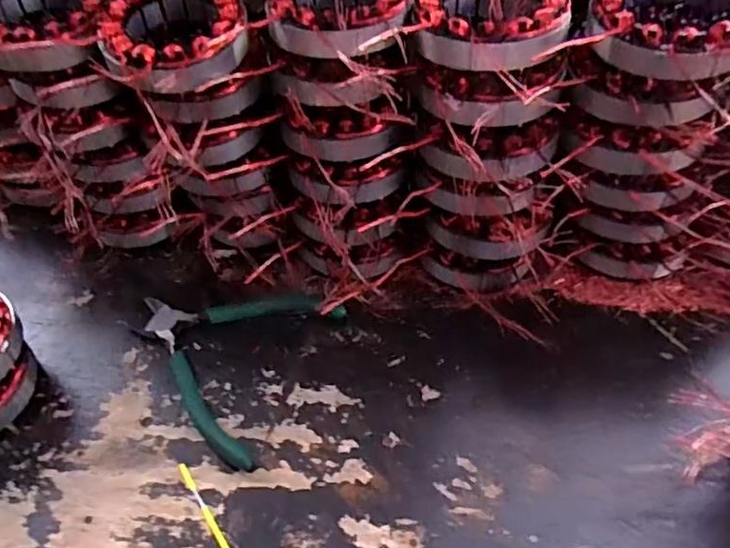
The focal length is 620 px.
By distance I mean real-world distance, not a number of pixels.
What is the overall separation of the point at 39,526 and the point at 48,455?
4.6cm

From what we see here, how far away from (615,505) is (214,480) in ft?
0.753

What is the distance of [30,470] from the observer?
370mm

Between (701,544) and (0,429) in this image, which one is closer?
(701,544)

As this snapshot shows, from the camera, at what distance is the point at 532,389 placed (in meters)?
0.400

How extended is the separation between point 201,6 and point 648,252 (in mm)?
337

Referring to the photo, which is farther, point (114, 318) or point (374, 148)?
point (114, 318)

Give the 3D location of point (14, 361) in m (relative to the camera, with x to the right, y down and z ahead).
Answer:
(-0.220, 0.055, 0.372)

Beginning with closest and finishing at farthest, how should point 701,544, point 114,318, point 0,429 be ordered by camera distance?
point 701,544 < point 0,429 < point 114,318

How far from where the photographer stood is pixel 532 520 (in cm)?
34.7

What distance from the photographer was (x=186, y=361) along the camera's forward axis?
419 mm

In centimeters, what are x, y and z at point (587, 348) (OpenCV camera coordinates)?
(14.7, 4.9, 41.9)

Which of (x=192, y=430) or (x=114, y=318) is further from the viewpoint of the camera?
(x=114, y=318)

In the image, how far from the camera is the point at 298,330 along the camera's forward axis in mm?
437

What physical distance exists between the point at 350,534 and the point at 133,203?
0.284m

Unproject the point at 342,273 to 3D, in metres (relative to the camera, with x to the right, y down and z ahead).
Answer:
(-0.017, -0.001, 0.445)

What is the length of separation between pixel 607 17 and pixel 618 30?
0.033ft

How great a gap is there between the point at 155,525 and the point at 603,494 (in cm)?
25.6

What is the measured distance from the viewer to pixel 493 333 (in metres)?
0.427

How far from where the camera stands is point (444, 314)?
44.1 centimetres

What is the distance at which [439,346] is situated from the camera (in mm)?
425

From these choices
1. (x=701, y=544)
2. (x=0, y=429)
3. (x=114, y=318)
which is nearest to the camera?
(x=701, y=544)

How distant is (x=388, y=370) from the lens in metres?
0.413
